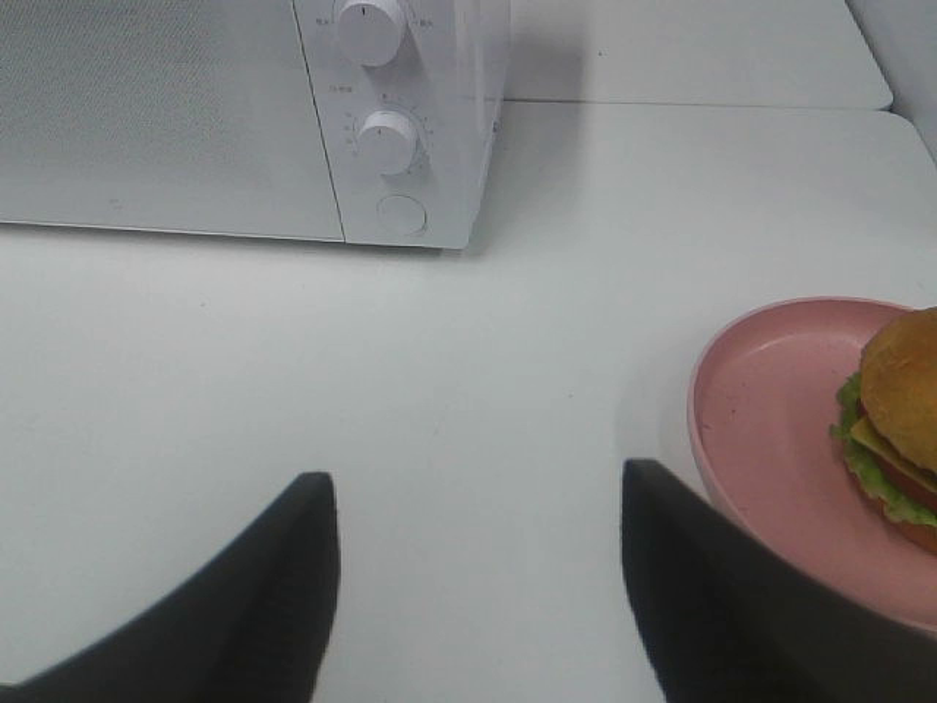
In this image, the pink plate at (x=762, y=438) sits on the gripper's right.
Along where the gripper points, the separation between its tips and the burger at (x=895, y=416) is 20 centimeters.
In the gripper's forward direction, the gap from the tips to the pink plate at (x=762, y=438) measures 27 centimeters.
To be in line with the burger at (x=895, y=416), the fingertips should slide 20 centimeters right.
